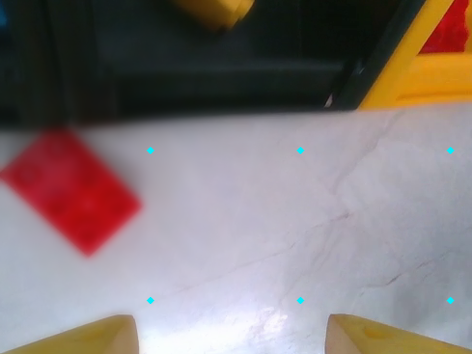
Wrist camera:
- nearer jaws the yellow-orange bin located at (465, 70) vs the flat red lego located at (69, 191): The flat red lego.
